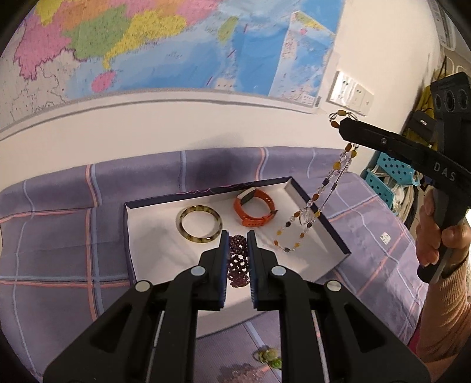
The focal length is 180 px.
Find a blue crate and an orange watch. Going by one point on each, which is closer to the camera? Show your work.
Blue crate: at (385, 193), depth ~ 69.3 cm
Orange watch: at (249, 221), depth ~ 26.2 cm
Compare the depths: 26.2 < 69.3
Answer: orange watch
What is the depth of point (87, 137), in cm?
20.3
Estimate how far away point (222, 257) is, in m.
0.093
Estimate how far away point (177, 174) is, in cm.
30.6
